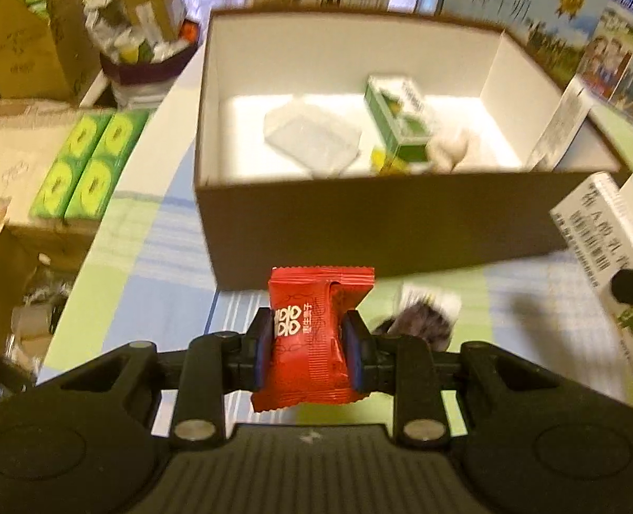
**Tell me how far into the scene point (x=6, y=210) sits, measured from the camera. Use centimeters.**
62.9 cm

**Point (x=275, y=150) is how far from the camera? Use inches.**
14.8 in

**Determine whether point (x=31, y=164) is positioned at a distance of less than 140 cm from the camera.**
yes

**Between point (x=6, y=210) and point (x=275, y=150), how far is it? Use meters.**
0.660 m

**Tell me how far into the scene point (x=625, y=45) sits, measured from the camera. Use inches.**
17.1 in

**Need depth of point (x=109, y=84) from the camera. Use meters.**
0.963 m

